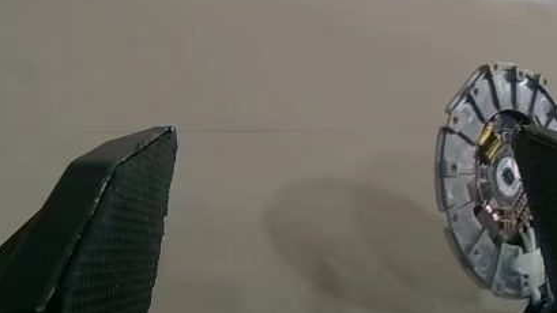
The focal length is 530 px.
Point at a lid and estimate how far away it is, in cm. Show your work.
Pixel: (481, 193)
Edges: (480, 284), (511, 64)
Span in pixels = sqrt((511 - 480)^2 + (284 - 64)^2) = 222 px
True span: about 8.8 cm
Distance = focal length * true span / span in pixels = 530 * 8.8 / 222 = 21.0 cm
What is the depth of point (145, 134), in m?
0.094
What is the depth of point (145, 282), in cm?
8.5
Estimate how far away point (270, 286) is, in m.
0.222
